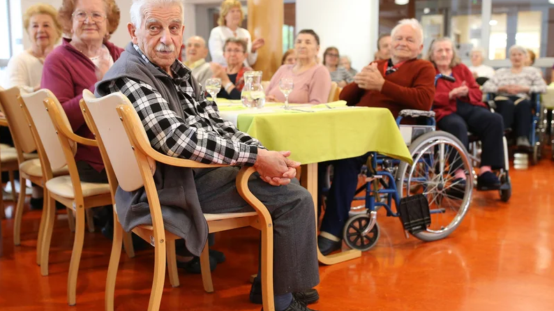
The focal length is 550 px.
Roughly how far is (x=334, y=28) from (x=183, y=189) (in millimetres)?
7198

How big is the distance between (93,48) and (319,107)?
3.65 ft

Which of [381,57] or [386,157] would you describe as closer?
[386,157]

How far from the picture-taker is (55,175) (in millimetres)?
2595

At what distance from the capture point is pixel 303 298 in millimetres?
2095

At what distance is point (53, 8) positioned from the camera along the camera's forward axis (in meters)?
3.98

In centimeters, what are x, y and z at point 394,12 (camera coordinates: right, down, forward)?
(190, -230, 890)

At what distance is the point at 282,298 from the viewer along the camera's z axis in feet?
6.10

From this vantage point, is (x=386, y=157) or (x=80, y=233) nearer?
(x=80, y=233)

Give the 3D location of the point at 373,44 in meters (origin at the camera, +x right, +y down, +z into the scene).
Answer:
(1.50, -1.72, 8.55)

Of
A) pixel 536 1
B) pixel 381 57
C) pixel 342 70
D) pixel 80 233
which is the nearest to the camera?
pixel 80 233

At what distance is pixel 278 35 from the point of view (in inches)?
185

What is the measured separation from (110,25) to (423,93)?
1.65 metres

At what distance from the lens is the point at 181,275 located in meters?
2.45

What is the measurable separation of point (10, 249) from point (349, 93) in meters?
1.98

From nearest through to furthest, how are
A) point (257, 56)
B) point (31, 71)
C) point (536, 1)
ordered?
point (31, 71)
point (257, 56)
point (536, 1)

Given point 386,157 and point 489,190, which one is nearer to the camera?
point 386,157

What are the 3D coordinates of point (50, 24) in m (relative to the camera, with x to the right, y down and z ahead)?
(-1.61, -0.94, 3.93)

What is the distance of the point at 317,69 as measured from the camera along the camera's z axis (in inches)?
144

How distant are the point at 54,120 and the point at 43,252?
674mm

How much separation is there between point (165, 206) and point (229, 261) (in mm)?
1000

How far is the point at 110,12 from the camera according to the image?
275 cm

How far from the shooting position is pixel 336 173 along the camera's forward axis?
258 centimetres
